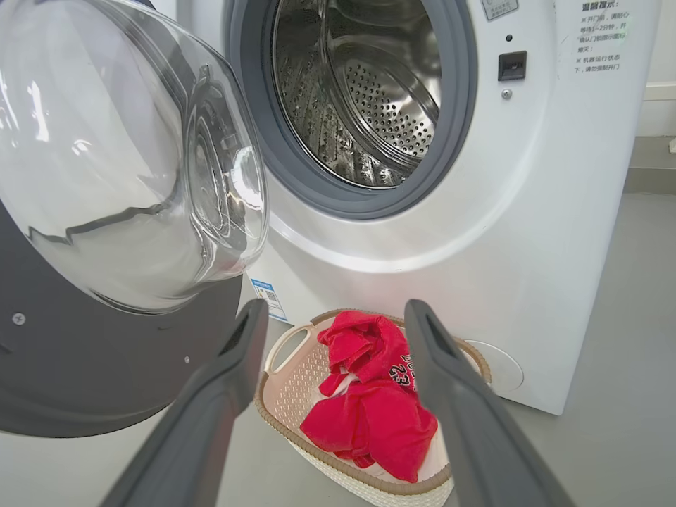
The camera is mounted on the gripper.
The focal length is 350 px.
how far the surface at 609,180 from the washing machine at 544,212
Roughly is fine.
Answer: 58 mm
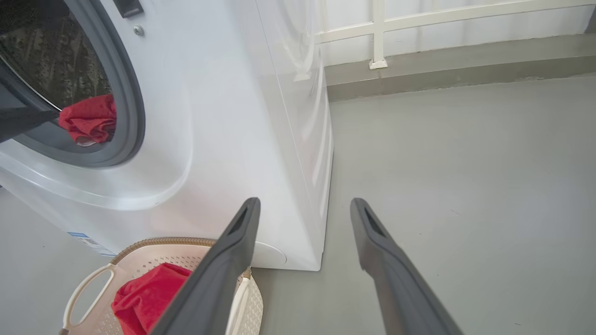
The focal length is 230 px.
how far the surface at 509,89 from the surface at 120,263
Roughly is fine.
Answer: 1303 mm
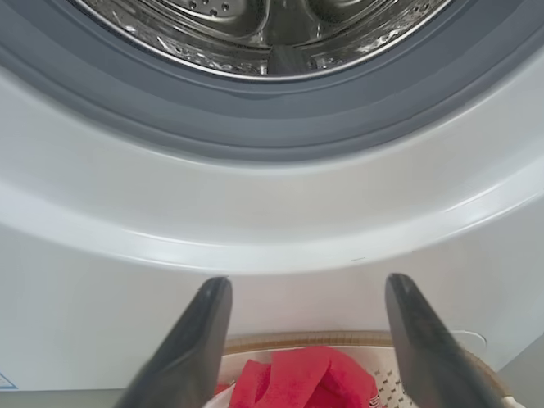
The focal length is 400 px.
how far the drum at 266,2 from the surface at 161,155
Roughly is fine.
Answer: 368 mm
